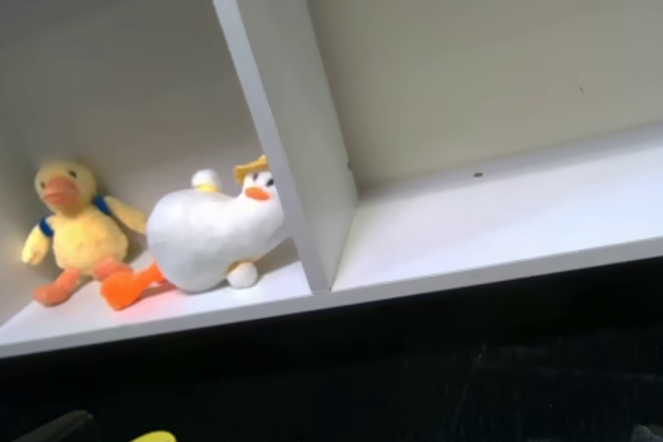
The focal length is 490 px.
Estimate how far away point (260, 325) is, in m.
0.476
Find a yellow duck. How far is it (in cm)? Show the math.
Position in the image: (83, 227)
Edge pixels: (33, 229), (127, 245)
Span in the image = sqrt((127 - 33)^2 + (245 - 229)^2) = 95 px
True span: about 8.6 cm
Depth = focal length * true span / span in the image = 490 * 8.6 / 95 = 44.4 cm
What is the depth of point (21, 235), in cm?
46.4
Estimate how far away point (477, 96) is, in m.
0.431
